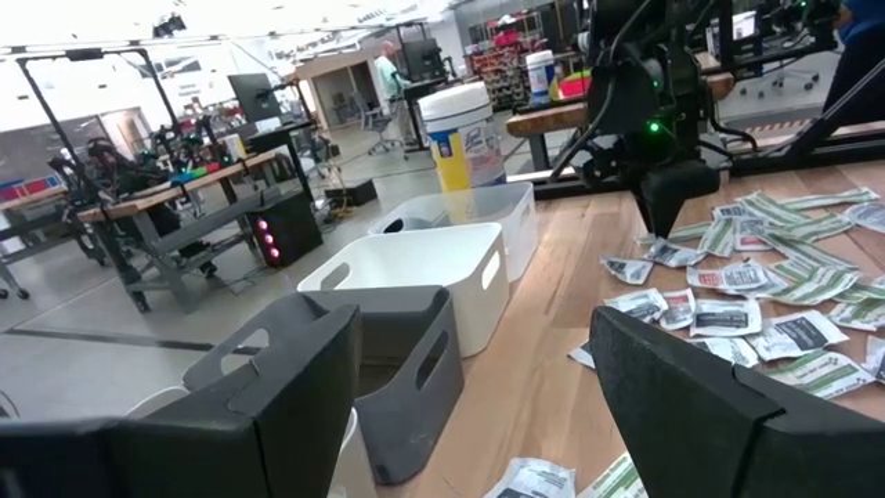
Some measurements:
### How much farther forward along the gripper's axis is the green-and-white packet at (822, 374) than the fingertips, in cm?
About 15.2 centimeters.

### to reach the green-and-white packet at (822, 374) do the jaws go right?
Yes.

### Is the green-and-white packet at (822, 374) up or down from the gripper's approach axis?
Down.

